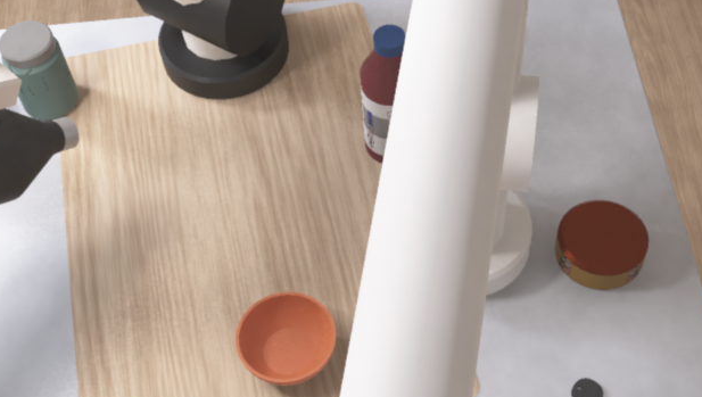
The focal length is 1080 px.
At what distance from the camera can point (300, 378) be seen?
95.1cm

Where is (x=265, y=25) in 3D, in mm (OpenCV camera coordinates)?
(-90, -183, 1148)

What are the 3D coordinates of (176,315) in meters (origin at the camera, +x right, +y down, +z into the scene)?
(-0.166, 0.112, 1.032)

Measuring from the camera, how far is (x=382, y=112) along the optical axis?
1049 millimetres

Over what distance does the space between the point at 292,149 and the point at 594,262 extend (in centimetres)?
33.6

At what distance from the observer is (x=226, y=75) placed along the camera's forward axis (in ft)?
3.79

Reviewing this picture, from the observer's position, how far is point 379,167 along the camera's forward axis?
1.12 meters

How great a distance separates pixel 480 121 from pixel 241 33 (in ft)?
1.65

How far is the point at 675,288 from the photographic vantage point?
1.02 m

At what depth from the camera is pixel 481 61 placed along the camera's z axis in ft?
2.23

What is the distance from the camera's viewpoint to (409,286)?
2.012 feet

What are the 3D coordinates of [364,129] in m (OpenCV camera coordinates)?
(0.014, -0.071, 1.105)

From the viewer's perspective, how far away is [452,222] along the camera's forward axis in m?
0.63

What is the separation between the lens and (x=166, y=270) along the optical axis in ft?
3.48
